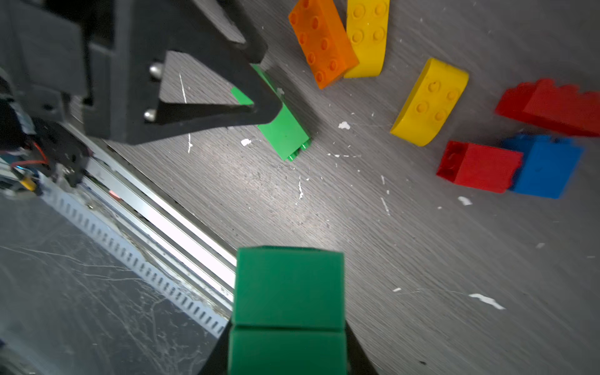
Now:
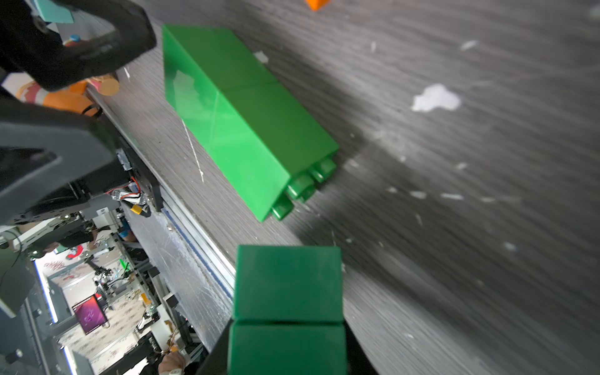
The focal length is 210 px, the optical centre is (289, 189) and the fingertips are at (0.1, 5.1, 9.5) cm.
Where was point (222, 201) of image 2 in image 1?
[211, 170]
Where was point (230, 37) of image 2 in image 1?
[268, 76]
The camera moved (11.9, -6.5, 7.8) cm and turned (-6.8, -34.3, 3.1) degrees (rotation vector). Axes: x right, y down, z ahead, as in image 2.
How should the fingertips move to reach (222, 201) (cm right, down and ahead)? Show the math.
In image 1: (211, 170)
Lens distortion: small
Corrected for the turn = (211, 170) rotated by (6.8, 34.3, -3.1) degrees = (339, 146)
Shift in x = 339 - 222 = 117 px
Pixels from centre = 339 - 289 = 50 px
Depth = (focal length × move right - pixels from centre × move ahead) / shift = (210 × 11.9 - 50 × 7.8) / 117 = (2499 - 390) / 117 = 2109 / 117 = 18.0 cm
Right of the camera = (x - centre x) × depth / focal length = (222 - 289) × 18.0 / 210 = -5.7 cm
Down from the camera = (y - centre y) × depth / focal length = (201 - 189) × 18.0 / 210 = 1.0 cm
Offset = (right, down, depth) - fingertips = (-5.7, 1.0, 18.0) - (0.1, 5.1, 9.5) = (-5.8, -4.1, 8.5) cm
Between the fingers? no
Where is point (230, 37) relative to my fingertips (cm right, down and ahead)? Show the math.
In image 1: (268, 76)
Lens distortion: small
Corrected for the turn = (268, 76) rotated by (6.8, 34.3, -3.1) degrees = (399, 21)
Shift in x = 399 - 230 = 169 px
Pixels from centre = 399 - 289 = 110 px
Depth = (focal length × move right - pixels from centre × move ahead) / shift = (210 × 11.9 - 110 × 7.8) / 169 = (2499 - 858) / 169 = 1641 / 169 = 9.7 cm
Right of the camera ≈ -2.7 cm
Down from the camera ≈ -6.6 cm
Offset = (right, down, depth) - fingertips = (-2.7, -6.6, 9.7) - (0.1, 5.1, 9.5) = (-2.8, -11.7, 0.2) cm
Between the fingers? no
